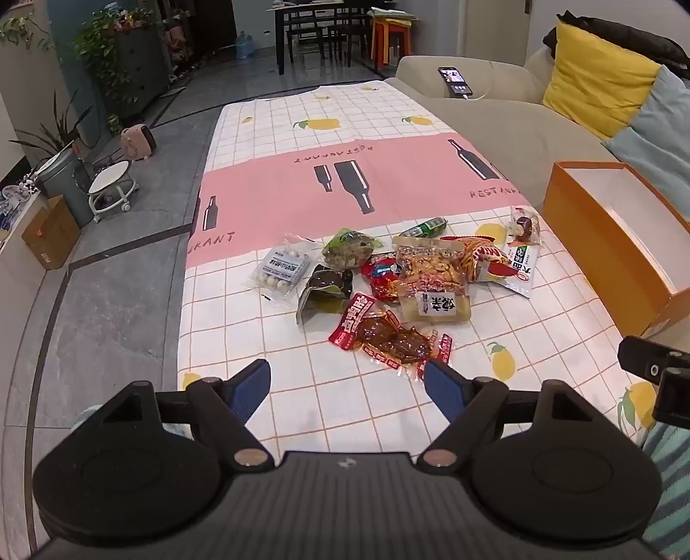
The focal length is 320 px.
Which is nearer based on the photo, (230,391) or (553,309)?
(230,391)

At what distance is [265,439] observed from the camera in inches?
11.44

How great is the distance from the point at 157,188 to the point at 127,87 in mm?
1664

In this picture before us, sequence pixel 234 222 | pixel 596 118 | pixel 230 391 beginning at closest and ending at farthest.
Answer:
pixel 230 391
pixel 234 222
pixel 596 118

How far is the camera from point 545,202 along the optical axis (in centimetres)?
48.1

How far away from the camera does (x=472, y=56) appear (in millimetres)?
2058

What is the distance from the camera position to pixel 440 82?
0.916 m

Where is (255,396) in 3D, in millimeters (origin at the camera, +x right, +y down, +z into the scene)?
(-38, 44, 123)

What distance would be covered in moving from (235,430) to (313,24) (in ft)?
13.531

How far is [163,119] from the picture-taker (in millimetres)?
2156

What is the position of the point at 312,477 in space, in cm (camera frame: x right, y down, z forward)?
(-0.7, 3.5, 5.2)

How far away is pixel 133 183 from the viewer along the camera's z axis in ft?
4.304

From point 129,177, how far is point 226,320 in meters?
1.504

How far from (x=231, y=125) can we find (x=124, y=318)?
707mm

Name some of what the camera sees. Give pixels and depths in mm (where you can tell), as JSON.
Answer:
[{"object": "pink band", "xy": [337, 181]}, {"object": "white stool", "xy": [110, 189], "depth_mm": 1264}, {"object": "cardboard box", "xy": [49, 232]}]

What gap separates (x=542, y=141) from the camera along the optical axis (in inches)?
26.88

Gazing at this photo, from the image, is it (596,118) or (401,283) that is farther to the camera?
(596,118)

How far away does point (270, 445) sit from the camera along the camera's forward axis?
0.942 feet
